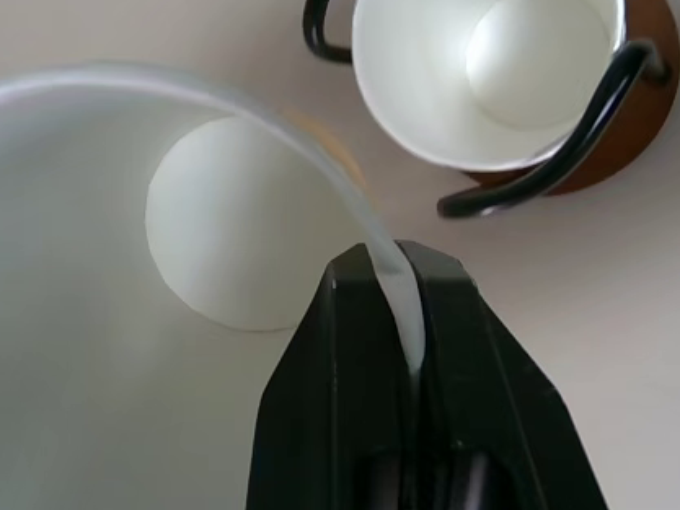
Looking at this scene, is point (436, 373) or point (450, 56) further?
point (450, 56)

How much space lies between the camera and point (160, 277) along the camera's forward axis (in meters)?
0.14

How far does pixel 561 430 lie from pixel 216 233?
95 millimetres

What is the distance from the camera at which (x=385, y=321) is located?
2.78 inches

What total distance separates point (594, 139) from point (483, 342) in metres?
0.13

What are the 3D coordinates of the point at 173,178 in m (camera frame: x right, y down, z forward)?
(-0.036, -0.017, 0.138)

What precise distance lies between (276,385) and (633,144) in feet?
0.78

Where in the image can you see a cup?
(38, 359)

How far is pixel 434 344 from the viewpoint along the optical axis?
6.7 cm

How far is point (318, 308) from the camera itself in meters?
0.07

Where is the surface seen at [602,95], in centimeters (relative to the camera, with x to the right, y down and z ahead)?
(7.2, -4.4, 17.7)

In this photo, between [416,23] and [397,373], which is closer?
[397,373]

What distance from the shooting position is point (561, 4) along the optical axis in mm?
247

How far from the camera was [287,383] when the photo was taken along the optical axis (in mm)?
66

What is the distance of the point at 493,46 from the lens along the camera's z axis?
10.49 inches

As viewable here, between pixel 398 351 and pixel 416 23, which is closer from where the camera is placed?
pixel 398 351

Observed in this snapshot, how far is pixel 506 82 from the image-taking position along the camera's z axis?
0.27 m
